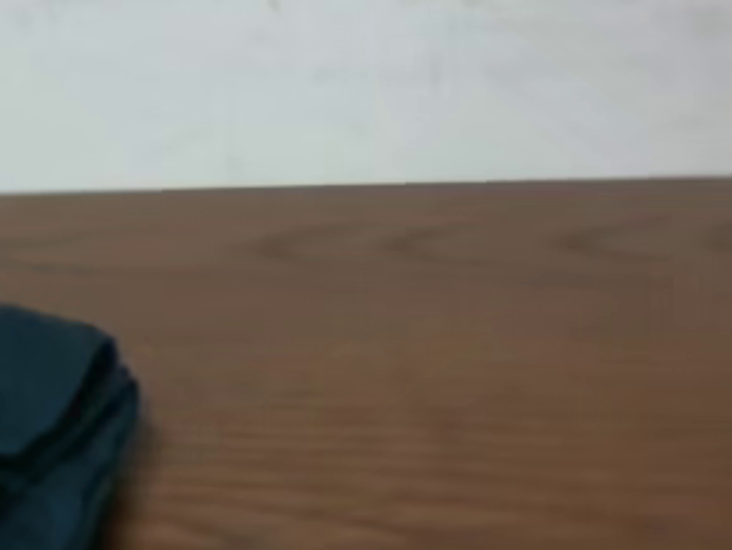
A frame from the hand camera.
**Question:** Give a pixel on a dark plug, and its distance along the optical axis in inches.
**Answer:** dark plug not visible

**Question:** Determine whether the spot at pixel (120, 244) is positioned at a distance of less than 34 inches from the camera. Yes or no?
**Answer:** yes

